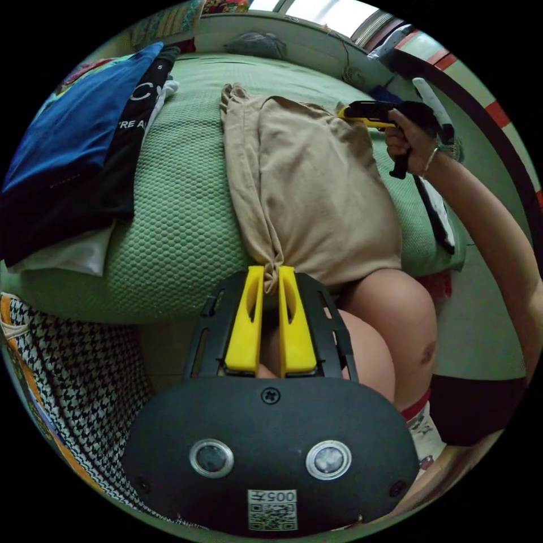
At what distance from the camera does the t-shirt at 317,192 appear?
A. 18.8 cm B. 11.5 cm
A
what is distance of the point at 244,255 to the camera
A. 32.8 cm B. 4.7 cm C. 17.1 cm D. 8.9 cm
C
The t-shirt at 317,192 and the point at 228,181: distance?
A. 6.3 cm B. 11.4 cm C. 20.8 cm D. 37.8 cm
B
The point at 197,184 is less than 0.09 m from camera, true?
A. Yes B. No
B
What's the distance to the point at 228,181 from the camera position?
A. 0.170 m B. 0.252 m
A
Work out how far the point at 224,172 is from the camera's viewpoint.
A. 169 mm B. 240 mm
A
